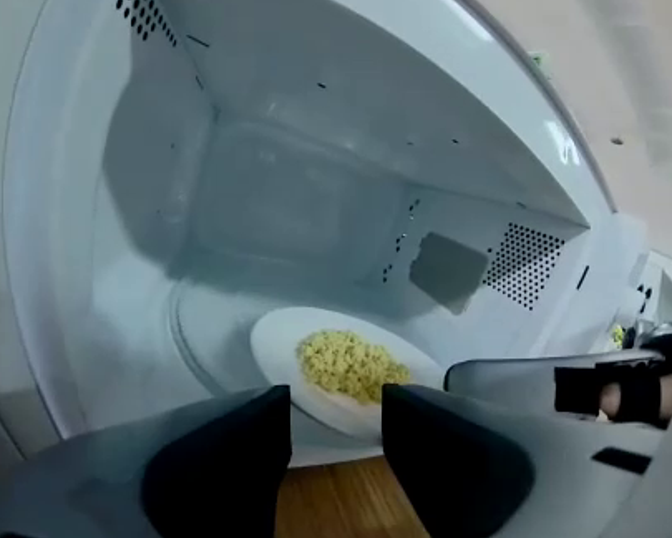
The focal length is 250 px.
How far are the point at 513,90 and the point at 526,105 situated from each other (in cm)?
1.0

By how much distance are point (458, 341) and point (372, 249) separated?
0.632 feet

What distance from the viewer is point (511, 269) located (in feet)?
0.659

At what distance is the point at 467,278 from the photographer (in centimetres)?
24.6

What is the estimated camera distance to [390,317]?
1.066 ft

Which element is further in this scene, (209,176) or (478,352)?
(209,176)

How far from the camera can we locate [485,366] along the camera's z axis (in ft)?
0.396

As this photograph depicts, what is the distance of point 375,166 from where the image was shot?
32.7 cm

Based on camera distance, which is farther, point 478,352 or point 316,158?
point 316,158

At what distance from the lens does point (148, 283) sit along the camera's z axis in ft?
0.615

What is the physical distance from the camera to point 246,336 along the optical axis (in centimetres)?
18.3

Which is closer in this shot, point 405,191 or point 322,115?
point 322,115

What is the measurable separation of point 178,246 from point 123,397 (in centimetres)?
18.6

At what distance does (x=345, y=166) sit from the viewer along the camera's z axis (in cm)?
32.2

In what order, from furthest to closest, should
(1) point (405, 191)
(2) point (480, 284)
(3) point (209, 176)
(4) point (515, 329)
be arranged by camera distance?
1. (1) point (405, 191)
2. (3) point (209, 176)
3. (2) point (480, 284)
4. (4) point (515, 329)

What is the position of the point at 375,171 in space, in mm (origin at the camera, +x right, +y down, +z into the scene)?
(56, -136, 334)

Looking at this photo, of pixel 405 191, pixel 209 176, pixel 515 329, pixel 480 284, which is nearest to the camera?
pixel 515 329

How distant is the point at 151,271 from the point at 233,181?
5.81 inches

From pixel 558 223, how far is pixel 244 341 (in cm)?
26.7

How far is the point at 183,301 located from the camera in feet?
0.630

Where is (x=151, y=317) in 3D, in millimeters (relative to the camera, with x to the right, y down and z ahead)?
(-135, 37, 158)

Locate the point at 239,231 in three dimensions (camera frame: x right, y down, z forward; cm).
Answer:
(-12.6, -4.9, 31.2)
